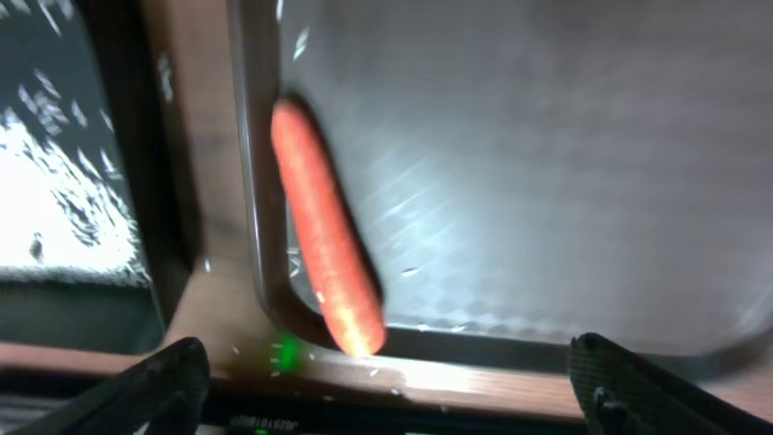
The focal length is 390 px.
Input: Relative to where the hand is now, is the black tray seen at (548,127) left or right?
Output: right
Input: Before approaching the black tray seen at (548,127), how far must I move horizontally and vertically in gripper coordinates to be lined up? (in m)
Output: right by 0.070m / up by 0.033m
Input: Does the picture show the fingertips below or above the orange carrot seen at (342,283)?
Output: below
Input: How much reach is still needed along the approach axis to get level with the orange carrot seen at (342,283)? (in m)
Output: 0.089m
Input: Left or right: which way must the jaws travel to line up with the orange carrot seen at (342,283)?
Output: left
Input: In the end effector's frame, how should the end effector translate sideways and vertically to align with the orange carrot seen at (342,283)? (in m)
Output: left by 0.023m / down by 0.042m
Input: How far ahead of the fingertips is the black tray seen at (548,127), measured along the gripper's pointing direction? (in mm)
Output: 100mm
